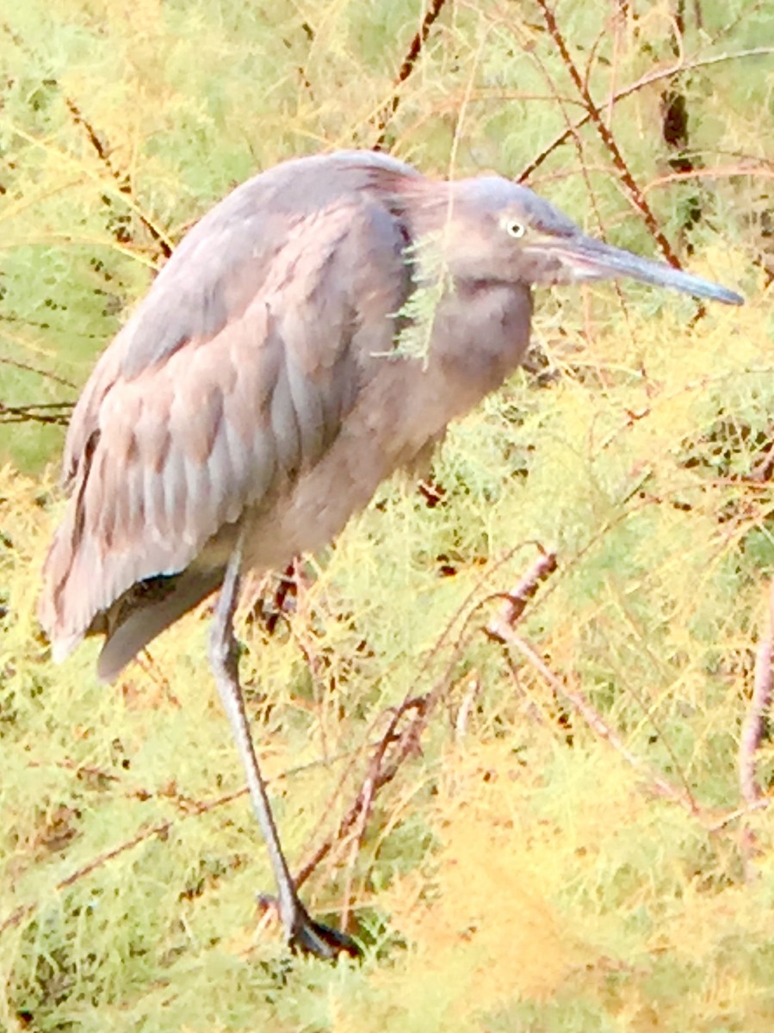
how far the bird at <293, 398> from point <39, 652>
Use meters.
About 0.370 m apart.
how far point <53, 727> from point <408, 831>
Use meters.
About 0.329 m apart.
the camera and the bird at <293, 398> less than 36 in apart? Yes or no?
no
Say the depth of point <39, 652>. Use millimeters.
That's 1775 mm.
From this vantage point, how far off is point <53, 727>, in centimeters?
The depth is 177.8 cm.
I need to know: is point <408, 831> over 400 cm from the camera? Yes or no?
no
